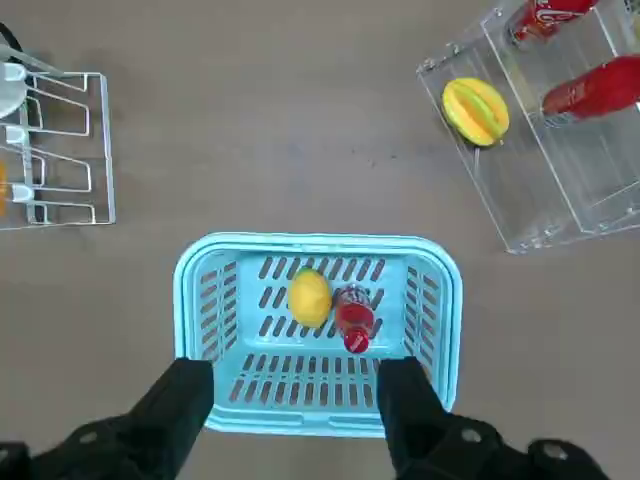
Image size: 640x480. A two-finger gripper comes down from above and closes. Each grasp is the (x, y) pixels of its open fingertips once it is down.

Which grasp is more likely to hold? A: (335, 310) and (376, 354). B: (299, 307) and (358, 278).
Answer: A

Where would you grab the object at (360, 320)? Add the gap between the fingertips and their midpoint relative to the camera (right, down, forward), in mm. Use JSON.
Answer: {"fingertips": [[325, 342], [386, 319]], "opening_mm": 77, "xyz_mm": [38, 101, 452]}

